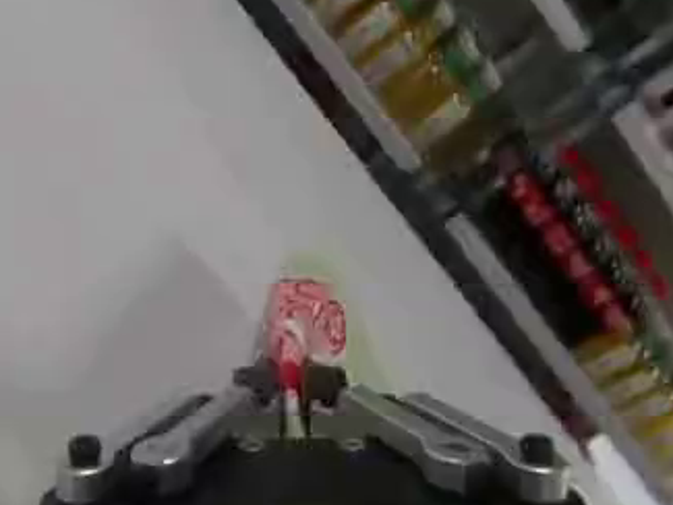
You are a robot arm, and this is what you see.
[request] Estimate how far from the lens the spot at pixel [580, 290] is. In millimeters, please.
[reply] 1435 mm, roughly.
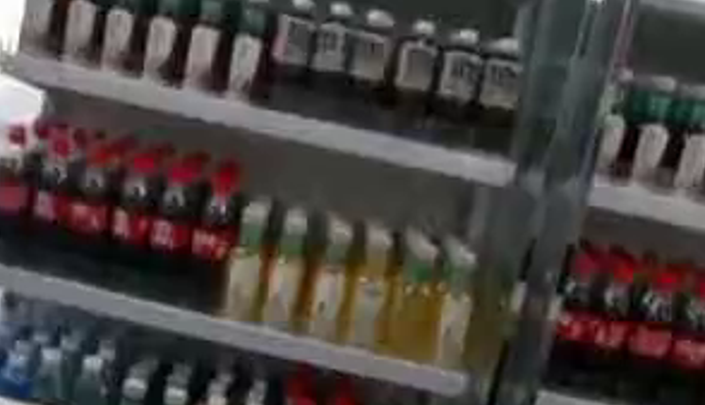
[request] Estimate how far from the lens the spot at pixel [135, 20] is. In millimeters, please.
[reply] 1330 mm, roughly.
